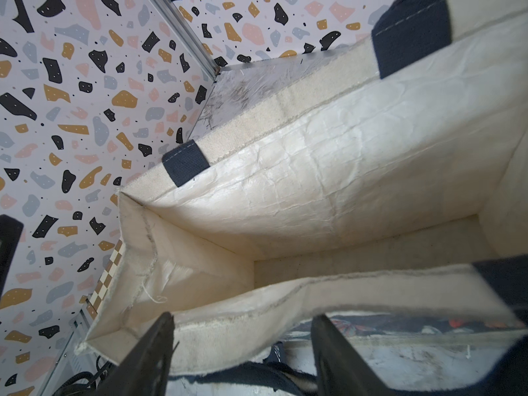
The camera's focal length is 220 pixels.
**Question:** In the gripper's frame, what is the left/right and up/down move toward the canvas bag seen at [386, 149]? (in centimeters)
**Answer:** 11.4 to the right; 4.0 up

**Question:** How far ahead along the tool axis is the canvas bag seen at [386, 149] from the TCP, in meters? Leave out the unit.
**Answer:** 0.114

